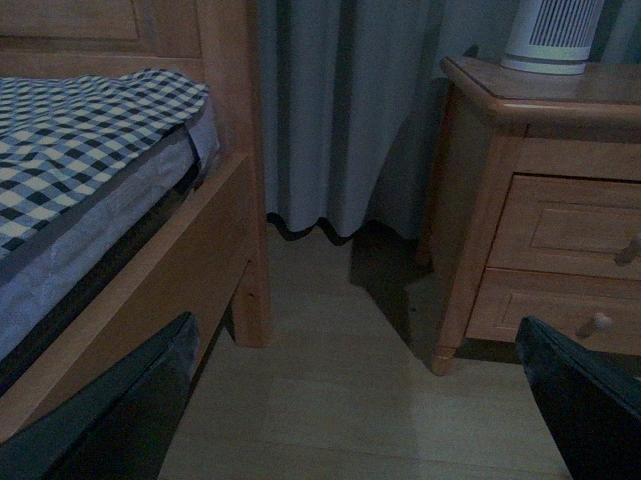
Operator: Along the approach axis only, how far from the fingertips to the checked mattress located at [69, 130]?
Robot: The approach-axis offset between the TCP and the checked mattress located at [69, 130] is 24.2 cm.
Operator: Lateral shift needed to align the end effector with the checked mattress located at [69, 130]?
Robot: The left/right displacement of the checked mattress located at [69, 130] relative to the tool tip is 20.8 cm to the left.
